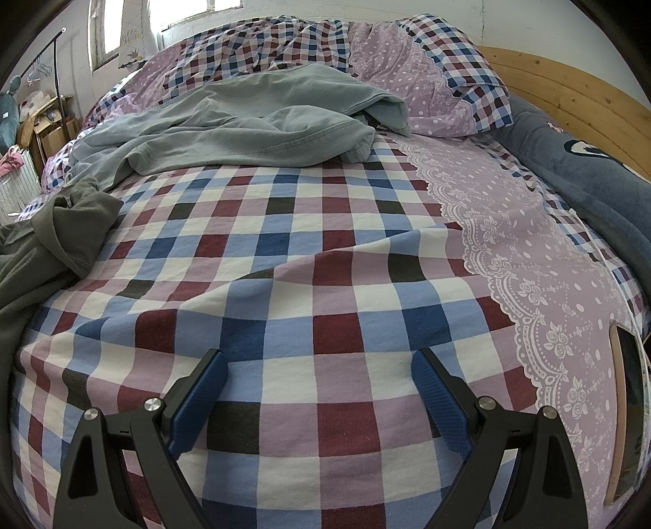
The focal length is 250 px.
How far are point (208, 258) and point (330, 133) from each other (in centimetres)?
19.3

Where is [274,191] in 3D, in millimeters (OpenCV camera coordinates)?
(-45, -88, 229)

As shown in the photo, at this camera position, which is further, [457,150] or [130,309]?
[457,150]

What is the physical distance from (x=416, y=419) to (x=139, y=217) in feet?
0.966

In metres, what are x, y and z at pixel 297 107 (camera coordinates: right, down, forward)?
(-0.037, -0.276, 0.325)

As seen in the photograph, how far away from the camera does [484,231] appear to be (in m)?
0.180

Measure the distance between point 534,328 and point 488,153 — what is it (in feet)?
1.596

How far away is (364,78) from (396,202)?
0.532m

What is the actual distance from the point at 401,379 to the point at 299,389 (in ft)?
0.148

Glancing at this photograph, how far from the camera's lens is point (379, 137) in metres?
0.353

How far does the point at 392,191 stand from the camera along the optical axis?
0.784ft

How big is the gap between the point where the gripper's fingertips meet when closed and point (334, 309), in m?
0.024

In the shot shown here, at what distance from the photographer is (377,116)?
37.6cm

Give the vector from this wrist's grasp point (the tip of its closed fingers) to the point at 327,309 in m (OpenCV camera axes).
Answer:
(0.002, -0.022, 0.004)

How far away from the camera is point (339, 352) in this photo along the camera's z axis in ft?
0.370

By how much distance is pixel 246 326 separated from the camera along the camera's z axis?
0.408 ft

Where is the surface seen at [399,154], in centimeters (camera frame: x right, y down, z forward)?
(11.1, -18.0, 30.7)

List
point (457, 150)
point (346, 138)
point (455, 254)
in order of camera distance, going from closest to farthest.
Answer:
point (455, 254) < point (346, 138) < point (457, 150)

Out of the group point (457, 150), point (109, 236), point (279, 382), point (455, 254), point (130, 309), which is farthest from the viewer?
point (457, 150)

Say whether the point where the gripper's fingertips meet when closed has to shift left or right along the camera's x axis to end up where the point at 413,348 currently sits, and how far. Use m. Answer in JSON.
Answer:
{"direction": "right", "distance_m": 0.043}

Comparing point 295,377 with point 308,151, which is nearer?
point 295,377

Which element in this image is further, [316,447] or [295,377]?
[295,377]

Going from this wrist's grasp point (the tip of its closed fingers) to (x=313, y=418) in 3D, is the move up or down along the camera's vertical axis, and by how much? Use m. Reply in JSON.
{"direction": "down", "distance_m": 0.019}

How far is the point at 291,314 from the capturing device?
0.131 m

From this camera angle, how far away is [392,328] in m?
0.121

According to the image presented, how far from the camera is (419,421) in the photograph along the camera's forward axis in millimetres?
88

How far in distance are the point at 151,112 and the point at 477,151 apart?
776mm
